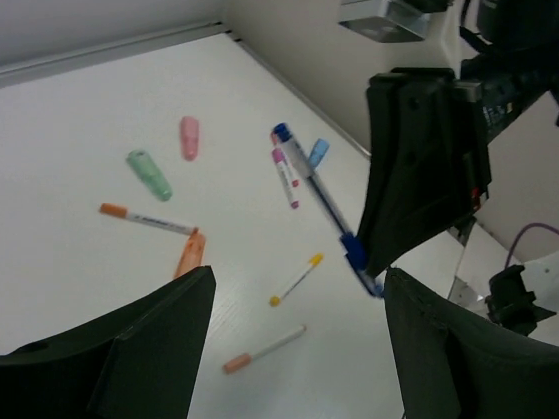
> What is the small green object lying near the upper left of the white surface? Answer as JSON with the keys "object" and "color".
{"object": "cap", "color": "green"}
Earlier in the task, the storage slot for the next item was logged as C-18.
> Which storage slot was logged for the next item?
Slot C-18
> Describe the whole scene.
Several slim pens and loose colored caps are scattered over a white tabletop. A black robot gripper on the right holds a pen with blue ends, and the dark fingers of the camera's own gripper show at the bottom.
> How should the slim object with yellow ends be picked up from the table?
Grip gently across its middle
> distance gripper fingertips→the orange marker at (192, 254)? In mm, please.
387 millimeters
